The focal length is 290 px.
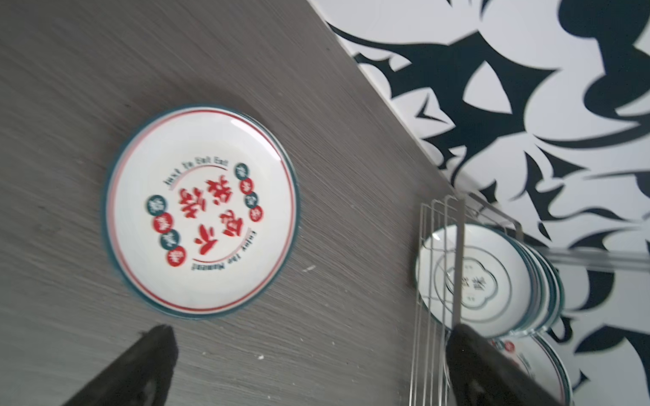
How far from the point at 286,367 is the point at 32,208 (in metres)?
0.313

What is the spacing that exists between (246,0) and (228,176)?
0.226 metres

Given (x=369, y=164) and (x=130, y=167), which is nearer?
(x=130, y=167)

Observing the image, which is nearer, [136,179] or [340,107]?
[136,179]

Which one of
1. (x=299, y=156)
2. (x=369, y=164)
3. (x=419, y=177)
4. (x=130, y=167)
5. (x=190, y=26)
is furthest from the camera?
(x=419, y=177)

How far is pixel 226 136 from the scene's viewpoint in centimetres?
30.6

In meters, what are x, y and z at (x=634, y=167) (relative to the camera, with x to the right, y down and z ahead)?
(0.555, -0.062, 0.545)

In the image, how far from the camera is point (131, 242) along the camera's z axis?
0.242m

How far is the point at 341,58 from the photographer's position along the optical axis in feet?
1.547

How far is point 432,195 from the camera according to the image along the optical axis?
652 millimetres

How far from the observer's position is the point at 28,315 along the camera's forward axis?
219 millimetres

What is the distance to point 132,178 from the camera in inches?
9.75

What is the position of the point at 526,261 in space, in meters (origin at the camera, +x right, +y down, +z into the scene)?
(0.322, 0.086, 0.488)

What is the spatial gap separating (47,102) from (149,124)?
3.19 inches

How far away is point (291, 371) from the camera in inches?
15.14

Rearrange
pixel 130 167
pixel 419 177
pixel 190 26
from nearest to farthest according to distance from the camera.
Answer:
pixel 130 167, pixel 190 26, pixel 419 177

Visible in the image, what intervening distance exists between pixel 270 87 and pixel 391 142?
276 millimetres

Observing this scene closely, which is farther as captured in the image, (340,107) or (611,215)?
(611,215)

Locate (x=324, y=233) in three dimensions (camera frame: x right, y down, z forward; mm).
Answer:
(-1, 41, 433)

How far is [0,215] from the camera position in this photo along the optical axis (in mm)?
207

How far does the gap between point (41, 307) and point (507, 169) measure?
0.782 m

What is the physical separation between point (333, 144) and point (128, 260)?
311 mm

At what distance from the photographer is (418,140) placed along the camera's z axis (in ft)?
2.168
